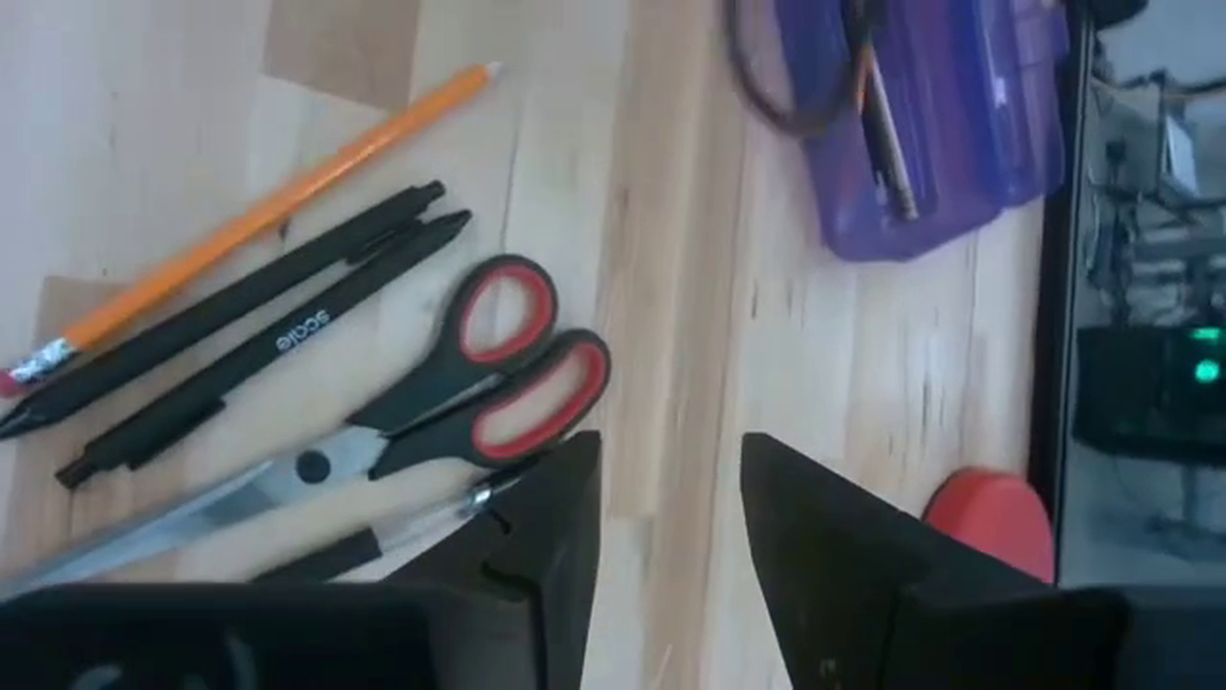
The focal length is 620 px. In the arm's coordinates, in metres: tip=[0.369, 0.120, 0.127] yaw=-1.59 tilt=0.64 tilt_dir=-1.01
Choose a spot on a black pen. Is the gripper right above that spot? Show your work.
Black pen: pixel (177, 413)
Where the gripper would land: (448, 391)
Offset right in the image ≈ -0.082 m
Offset up in the image ≈ -0.003 m
Image right, in the arm's axes = (cos(yaw), sin(yaw)) = (cos(-1.59), sin(-1.59)) = (-0.019, -1.000)
Image up, in the arm's axes = (-sin(yaw), cos(yaw)) = (1.000, -0.019)
Move = offset right · image right + offset up · image up = -0.082 · (-0.019, -1.000) + (-0.003) · (1.000, -0.019) = (-0.001, 0.082) m
Goal = tip + move = (0.369, 0.120) + (-0.001, 0.082) = (0.368, 0.202) m
Distance to move = √((-0.001)² + 0.082²) = 0.082 m
Lined up (within 0.02 m)? 0.082 ≥ 0.02, so no
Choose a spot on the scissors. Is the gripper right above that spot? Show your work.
Scissors: pixel (418, 424)
Where the gripper would land: (448, 391)
Offset right in the image ≈ -0.010 m
Offset up in the image ≈ -0.012 m
Image right, in the arm's axes = (cos(yaw), sin(yaw)) = (cos(-1.59), sin(-1.59)) = (-0.019, -1.000)
Image up, in the arm's axes = (-sin(yaw), cos(yaw)) = (1.000, -0.019)
Move = offset right · image right + offset up · image up = -0.010 · (-0.019, -1.000) + (-0.012) · (1.000, -0.019) = (-0.012, 0.010) m
Goal = tip + move = (0.369, 0.120) + (-0.012, 0.010) = (0.357, 0.130) m
Distance to move = √((-0.012)² + 0.010²) = 0.016 m
Lined up (within 0.02 m)? 0.016 < 0.02, so yes
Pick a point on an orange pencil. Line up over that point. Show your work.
Orange pencil: pixel (456, 92)
Where the gripper would land: (448, 391)
Offset right in the image ≈ 0.006 m
Offset up in the image ≈ 0.111 m
Image right, in the arm's axes = (cos(yaw), sin(yaw)) = (cos(-1.59), sin(-1.59)) = (-0.019, -1.000)
Image up, in the arm's axes = (-sin(yaw), cos(yaw)) = (1.000, -0.019)
Move = offset right · image right + offset up · image up = 0.006 · (-0.019, -1.000) + 0.111 · (1.000, -0.019) = (0.111, -0.008) m
Goal = tip + move = (0.369, 0.120) + (0.111, -0.008) = (0.480, 0.112) m
Distance to move = √(0.111² + (-0.008)²) = 0.111 m
Already lined up (within 0.02 m)? 0.111 ≥ 0.02, so no
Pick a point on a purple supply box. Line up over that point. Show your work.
Purple supply box: pixel (968, 50)
Where the gripper would land: (448, 391)
Offset right in the image ≈ 0.318 m
Offset up in the image ≈ 0.194 m
Image right, in the arm's axes = (cos(yaw), sin(yaw)) = (cos(-1.59), sin(-1.59)) = (-0.019, -1.000)
Image up, in the arm's axes = (-sin(yaw), cos(yaw)) = (1.000, -0.019)
Move = offset right · image right + offset up · image up = 0.318 · (-0.019, -1.000) + 0.194 · (1.000, -0.019) = (0.188, -0.322) m
Goal = tip + move = (0.369, 0.120) + (0.188, -0.322) = (0.557, -0.202) m
Distance to move = √(0.188² + (-0.322)²) = 0.373 m
Already lined up (within 0.02 m)? 0.373 ≥ 0.02, so no
